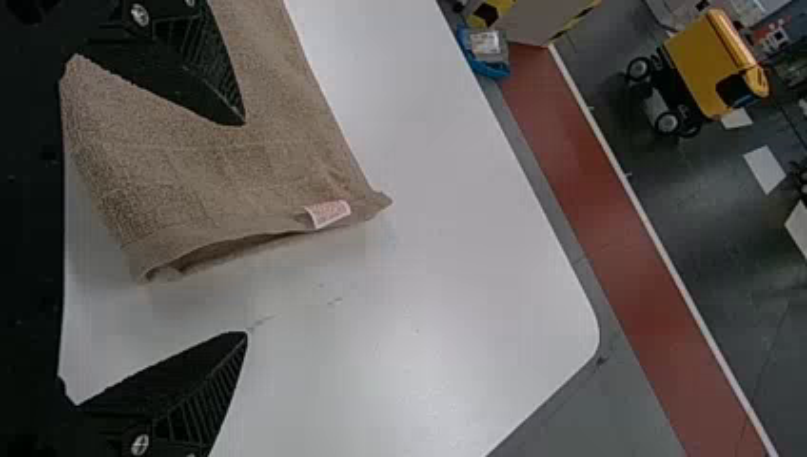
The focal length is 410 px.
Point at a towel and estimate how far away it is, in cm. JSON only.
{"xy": [206, 187], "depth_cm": 24.1}
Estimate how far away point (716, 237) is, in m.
3.28
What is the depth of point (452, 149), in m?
0.40
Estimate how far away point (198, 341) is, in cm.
21.2
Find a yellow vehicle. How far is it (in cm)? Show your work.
Location: (705, 77)
Edges: (676, 37), (718, 116)
Apparent size = √((718 - 676)² + (116 - 37)²) = 89 px
Real size ≈ 70.9 cm
Depth = focal length × real size / apparent size = 410 × 70.9 / 89 = 326.6 cm
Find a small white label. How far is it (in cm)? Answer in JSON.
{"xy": [328, 212], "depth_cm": 26.5}
